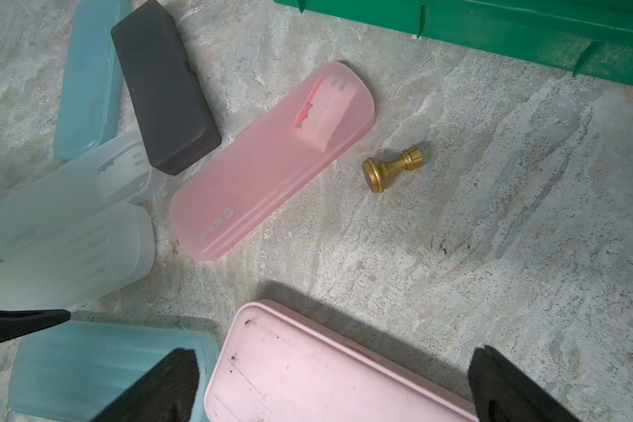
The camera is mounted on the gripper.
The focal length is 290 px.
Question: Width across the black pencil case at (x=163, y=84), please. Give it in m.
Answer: approximately 0.07m

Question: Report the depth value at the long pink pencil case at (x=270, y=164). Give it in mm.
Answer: approximately 254mm

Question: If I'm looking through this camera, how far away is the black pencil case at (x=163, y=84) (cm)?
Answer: approximately 29cm

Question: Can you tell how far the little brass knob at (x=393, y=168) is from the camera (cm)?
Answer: approximately 23cm

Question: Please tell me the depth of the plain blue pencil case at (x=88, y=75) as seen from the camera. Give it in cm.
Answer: approximately 34cm

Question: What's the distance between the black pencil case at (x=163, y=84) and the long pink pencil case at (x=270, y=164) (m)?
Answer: approximately 0.15m

